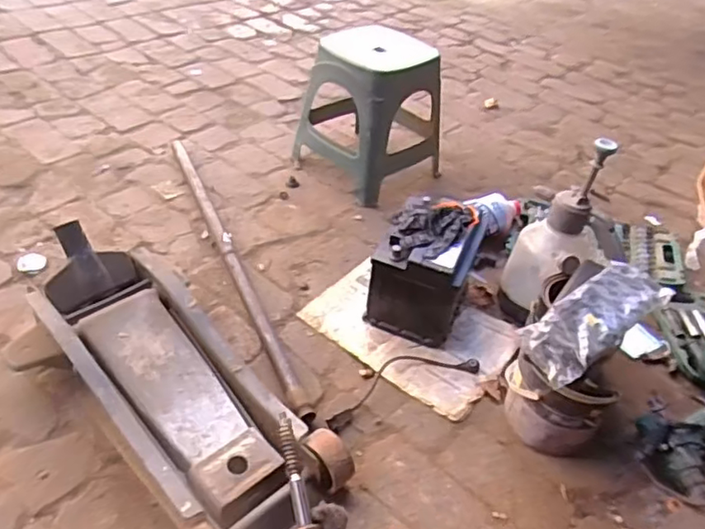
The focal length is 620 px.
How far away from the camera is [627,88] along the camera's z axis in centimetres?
194.9

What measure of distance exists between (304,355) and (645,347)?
0.67 metres

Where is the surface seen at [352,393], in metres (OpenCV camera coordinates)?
(-0.001, 0.222, 1.068)

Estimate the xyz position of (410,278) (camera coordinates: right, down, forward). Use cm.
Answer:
(10.2, 2.4, 108.2)

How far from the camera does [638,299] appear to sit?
97.9 centimetres

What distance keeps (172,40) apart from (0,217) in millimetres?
939

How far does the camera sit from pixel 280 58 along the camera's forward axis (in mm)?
1959

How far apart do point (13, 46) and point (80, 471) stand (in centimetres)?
153.8

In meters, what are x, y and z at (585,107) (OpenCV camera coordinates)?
(0.714, -0.479, 1.893)

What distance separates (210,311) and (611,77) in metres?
1.54

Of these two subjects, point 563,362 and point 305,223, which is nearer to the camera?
point 563,362

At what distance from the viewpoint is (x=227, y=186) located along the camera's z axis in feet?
4.79

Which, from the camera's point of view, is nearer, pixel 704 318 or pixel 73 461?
pixel 73 461

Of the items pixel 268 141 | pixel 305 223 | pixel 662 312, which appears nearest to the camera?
pixel 662 312

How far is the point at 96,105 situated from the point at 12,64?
371mm

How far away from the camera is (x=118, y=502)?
2.919ft

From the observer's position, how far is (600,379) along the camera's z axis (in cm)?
112.0

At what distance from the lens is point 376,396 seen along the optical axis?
106.6cm

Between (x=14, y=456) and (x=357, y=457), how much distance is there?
51.7 cm

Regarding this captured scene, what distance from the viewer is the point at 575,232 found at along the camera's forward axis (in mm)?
1132

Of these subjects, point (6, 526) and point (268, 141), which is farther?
point (268, 141)

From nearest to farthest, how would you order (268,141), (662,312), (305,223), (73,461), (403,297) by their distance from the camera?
(73,461), (403,297), (662,312), (305,223), (268,141)

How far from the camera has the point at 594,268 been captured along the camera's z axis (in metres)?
1.05
